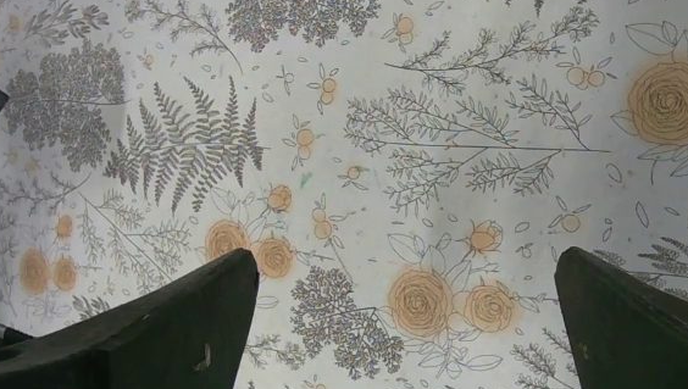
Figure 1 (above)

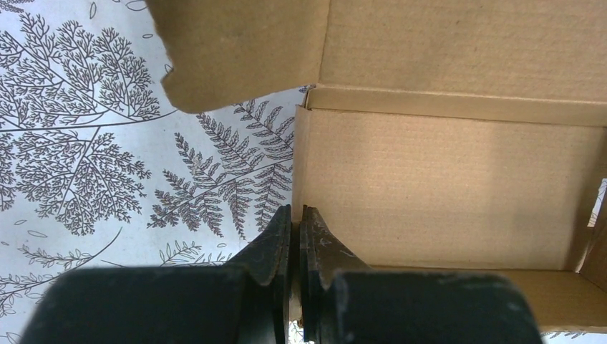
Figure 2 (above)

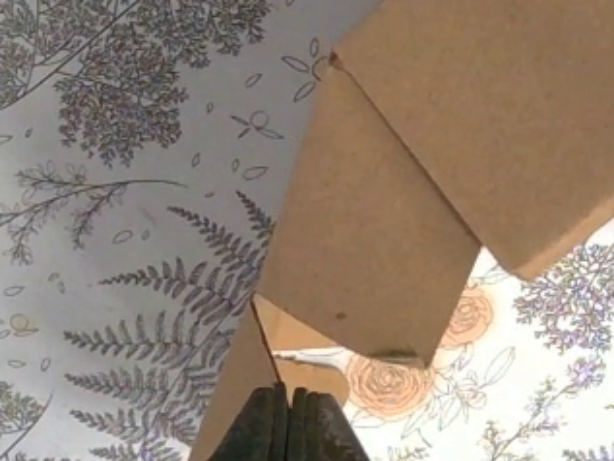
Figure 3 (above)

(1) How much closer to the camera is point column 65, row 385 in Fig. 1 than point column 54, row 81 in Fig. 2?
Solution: 7.5 cm
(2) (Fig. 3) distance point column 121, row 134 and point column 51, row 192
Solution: 3.7 cm
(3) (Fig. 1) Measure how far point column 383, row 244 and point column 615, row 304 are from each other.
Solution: 22.1 cm
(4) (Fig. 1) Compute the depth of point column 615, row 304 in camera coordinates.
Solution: 10.0 cm
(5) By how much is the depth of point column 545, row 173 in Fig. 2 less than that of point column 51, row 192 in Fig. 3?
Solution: 15.9 cm
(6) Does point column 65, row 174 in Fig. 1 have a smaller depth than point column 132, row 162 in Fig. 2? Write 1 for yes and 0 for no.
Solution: 0
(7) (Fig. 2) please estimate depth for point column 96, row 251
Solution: 16.7 cm
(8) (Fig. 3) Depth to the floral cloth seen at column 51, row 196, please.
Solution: 33.3 cm
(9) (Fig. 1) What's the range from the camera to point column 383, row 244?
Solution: 31.9 cm
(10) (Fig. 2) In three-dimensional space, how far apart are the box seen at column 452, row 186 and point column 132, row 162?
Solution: 17.4 cm
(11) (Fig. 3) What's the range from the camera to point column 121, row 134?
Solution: 32.7 cm
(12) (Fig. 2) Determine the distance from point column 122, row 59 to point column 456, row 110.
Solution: 16.7 cm
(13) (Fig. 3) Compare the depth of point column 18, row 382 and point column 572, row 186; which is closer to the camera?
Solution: Point column 572, row 186
